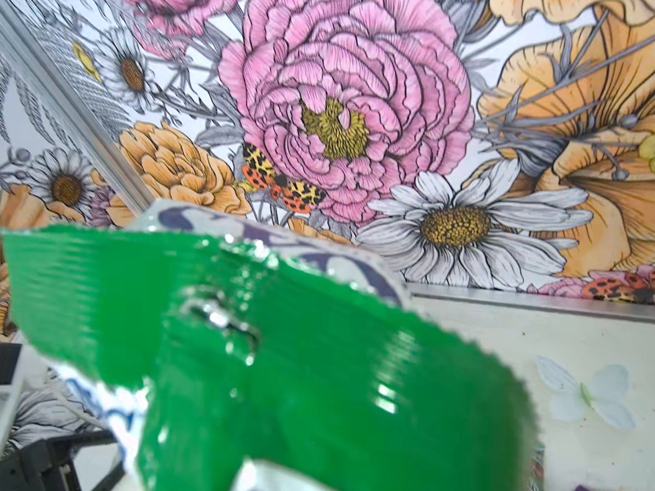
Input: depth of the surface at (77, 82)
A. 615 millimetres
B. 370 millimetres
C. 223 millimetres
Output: A
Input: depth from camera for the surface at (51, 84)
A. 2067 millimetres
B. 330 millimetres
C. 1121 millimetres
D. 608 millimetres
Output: D
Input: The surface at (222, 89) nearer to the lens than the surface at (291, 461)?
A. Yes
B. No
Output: B
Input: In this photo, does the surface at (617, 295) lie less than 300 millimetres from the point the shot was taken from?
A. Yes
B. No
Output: B
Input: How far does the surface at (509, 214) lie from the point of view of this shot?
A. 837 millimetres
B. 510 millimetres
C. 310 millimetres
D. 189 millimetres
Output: B
